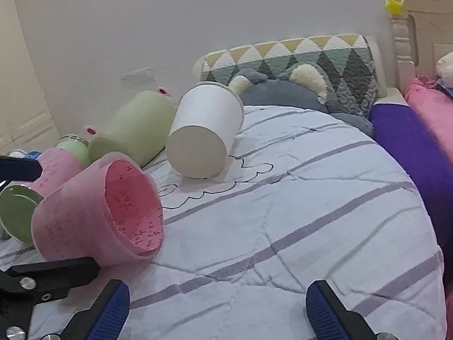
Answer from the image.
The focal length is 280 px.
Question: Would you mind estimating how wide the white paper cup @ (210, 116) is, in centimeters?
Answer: 5.2 cm

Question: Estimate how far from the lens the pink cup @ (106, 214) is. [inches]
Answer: 5.1 in

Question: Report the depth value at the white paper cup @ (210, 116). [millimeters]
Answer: 225 mm

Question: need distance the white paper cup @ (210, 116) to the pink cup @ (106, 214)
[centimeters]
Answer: 13.4 cm

